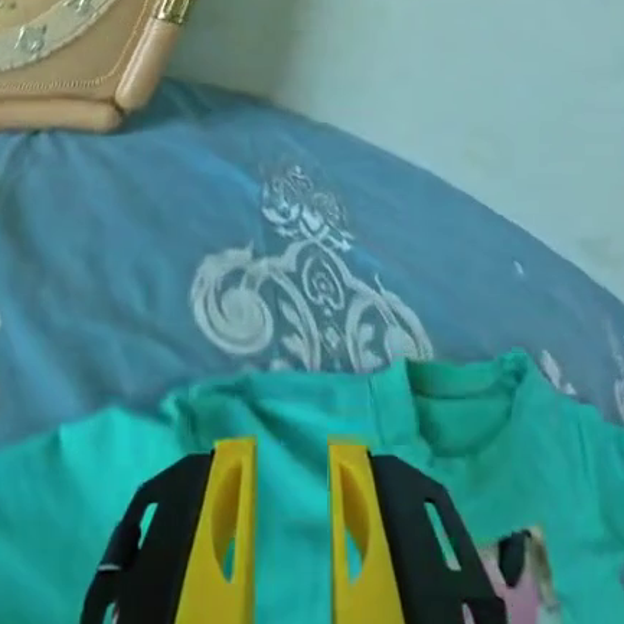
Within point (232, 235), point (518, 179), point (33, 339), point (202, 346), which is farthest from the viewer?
point (518, 179)

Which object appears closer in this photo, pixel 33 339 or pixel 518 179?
pixel 33 339

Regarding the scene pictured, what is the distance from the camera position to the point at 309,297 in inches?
18.39

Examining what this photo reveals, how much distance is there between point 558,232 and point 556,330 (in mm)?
338

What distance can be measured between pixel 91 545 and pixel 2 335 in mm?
192

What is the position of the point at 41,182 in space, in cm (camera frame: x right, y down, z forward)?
(-27.9, -16.1, 38.6)

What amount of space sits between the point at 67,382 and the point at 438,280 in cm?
51.8

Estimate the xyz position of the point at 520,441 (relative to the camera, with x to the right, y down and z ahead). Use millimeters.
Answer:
(303, 165, 522)

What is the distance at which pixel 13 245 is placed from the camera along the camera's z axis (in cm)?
33.4

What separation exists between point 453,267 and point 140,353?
51.0 centimetres

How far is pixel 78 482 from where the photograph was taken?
0.829ft

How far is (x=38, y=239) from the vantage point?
349 mm

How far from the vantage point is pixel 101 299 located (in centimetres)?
34.7

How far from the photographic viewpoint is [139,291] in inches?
14.52

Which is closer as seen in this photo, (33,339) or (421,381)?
(33,339)

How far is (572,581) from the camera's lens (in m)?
0.45

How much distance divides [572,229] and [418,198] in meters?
0.55

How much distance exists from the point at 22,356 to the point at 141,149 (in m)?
0.30

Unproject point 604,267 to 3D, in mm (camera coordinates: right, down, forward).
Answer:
(888, -207, 1111)

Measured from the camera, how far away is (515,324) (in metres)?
0.69

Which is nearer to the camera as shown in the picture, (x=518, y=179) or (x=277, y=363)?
(x=277, y=363)

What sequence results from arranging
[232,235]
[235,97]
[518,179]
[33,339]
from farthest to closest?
[518,179], [235,97], [232,235], [33,339]

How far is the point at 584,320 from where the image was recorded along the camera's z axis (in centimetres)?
92.7
